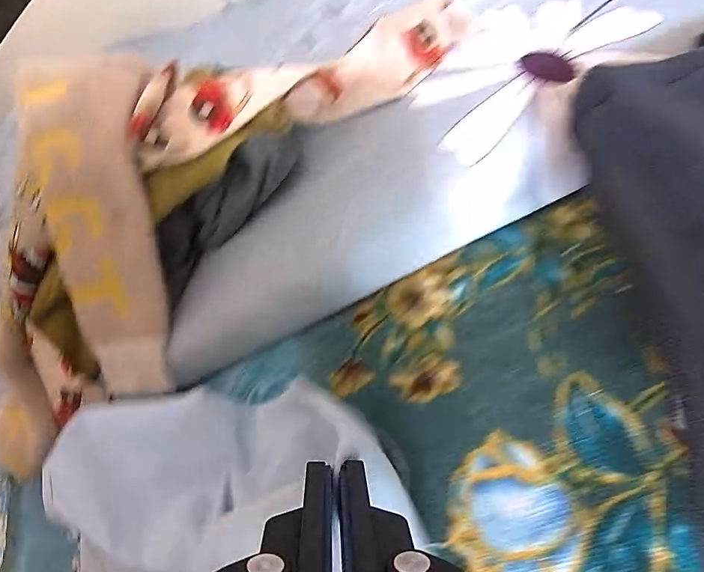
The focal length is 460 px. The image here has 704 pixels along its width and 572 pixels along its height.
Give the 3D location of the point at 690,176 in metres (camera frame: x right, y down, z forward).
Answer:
(0.118, -0.043, 0.126)

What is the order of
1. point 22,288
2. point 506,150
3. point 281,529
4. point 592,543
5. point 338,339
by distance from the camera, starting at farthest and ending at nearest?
point 22,288, point 338,339, point 506,150, point 592,543, point 281,529

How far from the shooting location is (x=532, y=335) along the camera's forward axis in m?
0.235

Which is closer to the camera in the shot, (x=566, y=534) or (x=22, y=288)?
(x=566, y=534)

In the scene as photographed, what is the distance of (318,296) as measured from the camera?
0.330 m

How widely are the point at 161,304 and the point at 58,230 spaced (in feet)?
0.402

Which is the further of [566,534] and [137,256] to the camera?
[137,256]

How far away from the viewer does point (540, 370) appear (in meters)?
0.223

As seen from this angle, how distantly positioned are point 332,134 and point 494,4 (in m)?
0.184

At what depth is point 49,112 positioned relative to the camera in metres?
0.328

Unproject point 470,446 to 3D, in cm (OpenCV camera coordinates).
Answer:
(6.3, 8.2, 22.3)

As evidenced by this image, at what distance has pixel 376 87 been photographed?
35.5 centimetres

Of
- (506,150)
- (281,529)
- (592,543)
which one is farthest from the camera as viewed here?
(506,150)

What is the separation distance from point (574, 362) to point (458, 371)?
2.59 inches

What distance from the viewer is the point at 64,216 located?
34.8 cm

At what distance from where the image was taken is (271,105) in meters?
0.347

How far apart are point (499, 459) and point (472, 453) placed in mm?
16

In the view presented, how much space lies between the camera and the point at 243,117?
0.339 meters

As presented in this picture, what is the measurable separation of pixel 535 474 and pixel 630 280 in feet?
0.373

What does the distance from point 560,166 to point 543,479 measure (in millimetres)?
181

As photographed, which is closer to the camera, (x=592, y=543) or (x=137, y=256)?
(x=592, y=543)

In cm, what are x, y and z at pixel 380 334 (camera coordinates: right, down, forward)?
(1.8, 3.1, 29.4)

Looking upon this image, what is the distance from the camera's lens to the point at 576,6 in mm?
268
